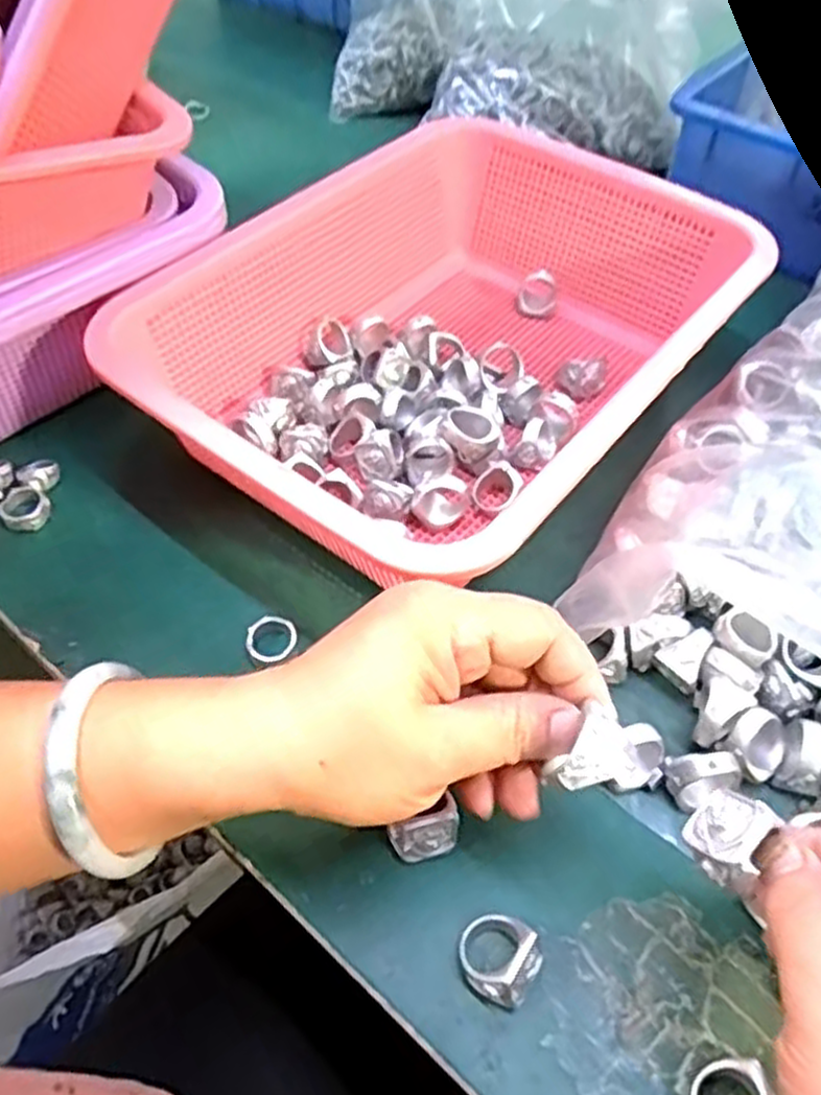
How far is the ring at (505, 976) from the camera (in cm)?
27.0
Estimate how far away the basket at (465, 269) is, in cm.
41.7
